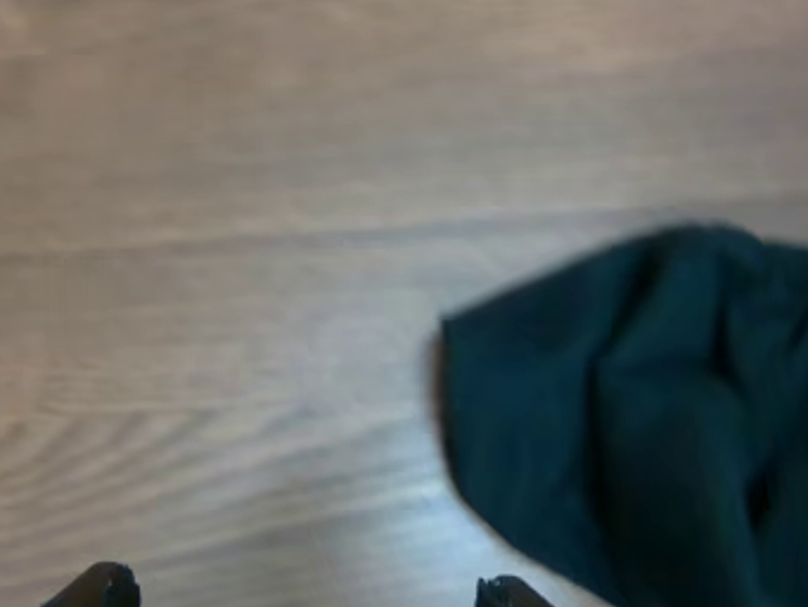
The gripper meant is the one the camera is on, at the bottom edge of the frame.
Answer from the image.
Q: What lateral offset separates the cloth at (768, 458) from the gripper's fingertips? I need it in mm. Digits only. Count right as positive.
A: 208
Q: How much approach distance remains between the fingertips and the cloth at (768, 458)? I need it in mm. Digits only.
A: 216
